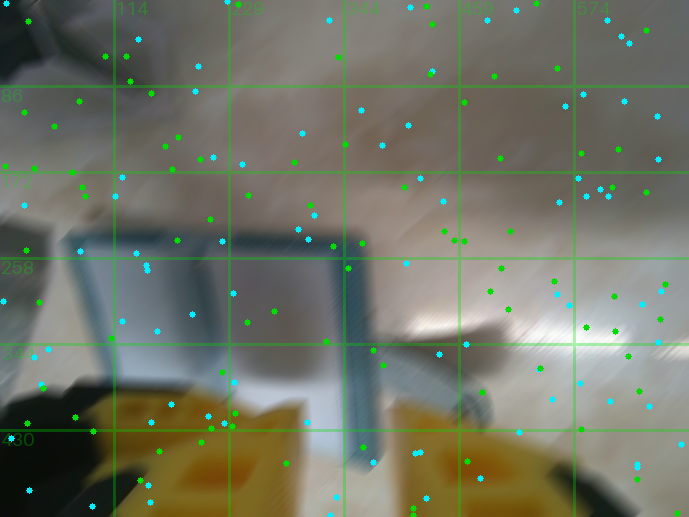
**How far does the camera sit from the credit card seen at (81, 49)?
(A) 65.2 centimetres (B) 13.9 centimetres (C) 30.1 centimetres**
(B) 13.9 centimetres

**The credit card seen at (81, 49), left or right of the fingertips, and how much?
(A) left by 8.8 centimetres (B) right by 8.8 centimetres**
(A) left by 8.8 centimetres

